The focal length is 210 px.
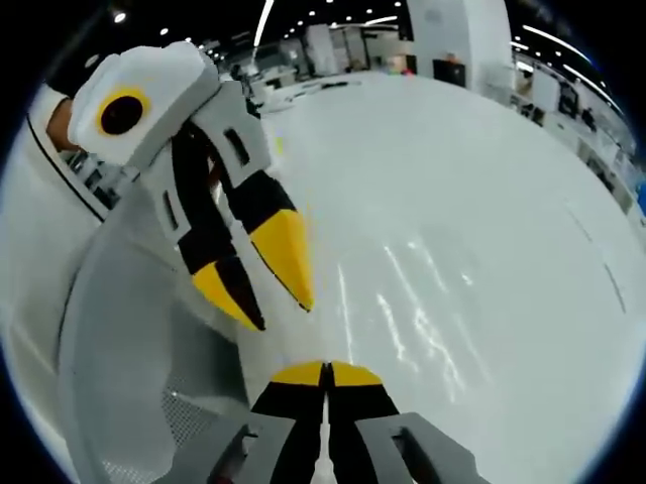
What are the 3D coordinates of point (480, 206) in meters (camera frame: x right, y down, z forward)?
(0.226, -0.072, 0.240)

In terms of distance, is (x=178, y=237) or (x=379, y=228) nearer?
(x=178, y=237)

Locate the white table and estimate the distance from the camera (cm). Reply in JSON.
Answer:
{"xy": [485, 182], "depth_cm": 26.8}

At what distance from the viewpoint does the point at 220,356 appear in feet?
0.623

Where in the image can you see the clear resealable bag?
(404, 318)

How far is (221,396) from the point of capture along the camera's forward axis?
15.9cm

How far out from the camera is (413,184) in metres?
0.293

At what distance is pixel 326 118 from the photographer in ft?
1.875

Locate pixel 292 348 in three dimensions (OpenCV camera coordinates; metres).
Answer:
(-0.030, 0.087, 0.188)

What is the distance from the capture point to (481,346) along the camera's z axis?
0.144 metres

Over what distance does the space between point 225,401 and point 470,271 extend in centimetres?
28.6

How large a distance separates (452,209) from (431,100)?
0.713 meters

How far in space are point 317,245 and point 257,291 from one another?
0.294ft

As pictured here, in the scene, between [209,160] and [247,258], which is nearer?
[209,160]

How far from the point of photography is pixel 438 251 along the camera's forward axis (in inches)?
8.48

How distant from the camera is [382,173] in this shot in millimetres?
323

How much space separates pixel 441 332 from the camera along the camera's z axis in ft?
0.541

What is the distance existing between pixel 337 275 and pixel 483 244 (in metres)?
0.184

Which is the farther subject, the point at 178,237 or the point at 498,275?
the point at 498,275
